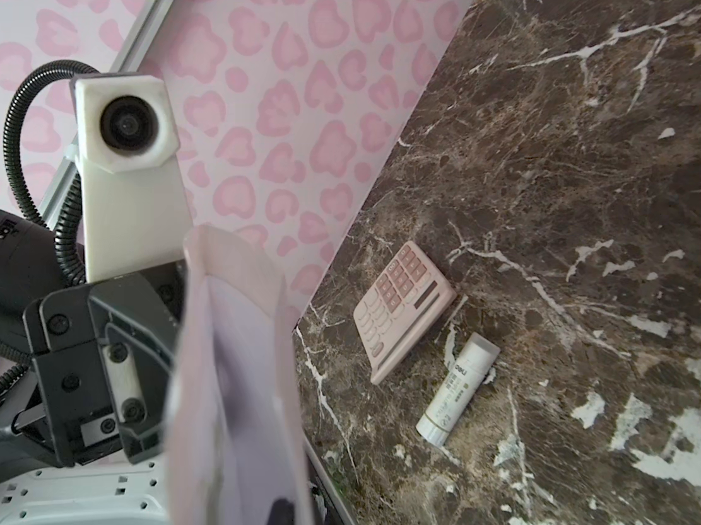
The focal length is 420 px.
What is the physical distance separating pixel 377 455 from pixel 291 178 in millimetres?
424

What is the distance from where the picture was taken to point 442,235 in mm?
513

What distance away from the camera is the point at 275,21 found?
63.1 centimetres

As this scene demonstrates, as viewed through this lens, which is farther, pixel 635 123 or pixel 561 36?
pixel 561 36

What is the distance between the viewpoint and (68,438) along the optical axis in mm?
158

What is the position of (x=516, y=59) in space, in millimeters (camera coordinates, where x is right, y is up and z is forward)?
(199, 235, 544)

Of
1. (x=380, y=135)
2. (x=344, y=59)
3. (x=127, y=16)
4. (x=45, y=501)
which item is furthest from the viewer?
(x=380, y=135)

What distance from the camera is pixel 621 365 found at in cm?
32.6

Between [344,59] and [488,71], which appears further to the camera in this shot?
[344,59]

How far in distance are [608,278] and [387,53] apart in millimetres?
522

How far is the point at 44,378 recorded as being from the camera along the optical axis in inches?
6.02

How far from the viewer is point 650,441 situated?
0.976 ft

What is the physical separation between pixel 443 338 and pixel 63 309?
0.366 m

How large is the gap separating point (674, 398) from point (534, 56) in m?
0.379

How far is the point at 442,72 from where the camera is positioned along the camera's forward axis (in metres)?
0.658

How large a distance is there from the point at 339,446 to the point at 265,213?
1.196 ft

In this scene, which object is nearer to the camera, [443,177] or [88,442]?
[88,442]

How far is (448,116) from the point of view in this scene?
600 millimetres

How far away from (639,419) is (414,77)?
0.608 metres

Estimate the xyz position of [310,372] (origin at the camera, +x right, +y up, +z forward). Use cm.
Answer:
(-5.9, -14.3, 59.7)

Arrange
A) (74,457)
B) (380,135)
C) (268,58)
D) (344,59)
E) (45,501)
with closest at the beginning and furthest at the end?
(74,457) → (45,501) → (268,58) → (344,59) → (380,135)

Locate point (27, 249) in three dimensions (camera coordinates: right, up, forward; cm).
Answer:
(-17.2, 0.6, 20.4)

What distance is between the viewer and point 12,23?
48.2 cm
